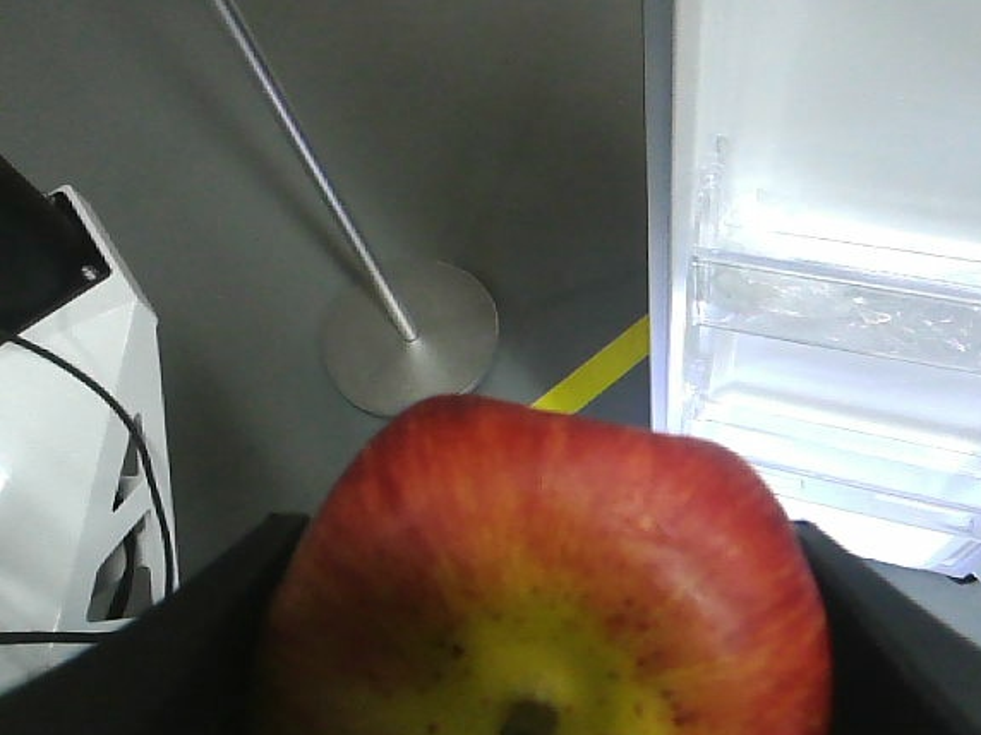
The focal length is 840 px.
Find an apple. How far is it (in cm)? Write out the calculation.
Position in the image: (547, 619)
Edges: (275, 600), (820, 600)
Span in the image = 820 - 275 = 545 px
Actual span ≈ 6.0 cm
Distance from the camera = focal length × actual span / span in the image = 840 × 6.0 / 545 = 9.2 cm
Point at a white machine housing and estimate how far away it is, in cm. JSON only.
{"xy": [76, 448], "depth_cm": 56.9}
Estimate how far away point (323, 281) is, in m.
1.407
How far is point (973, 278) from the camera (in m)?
0.487
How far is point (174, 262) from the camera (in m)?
1.461
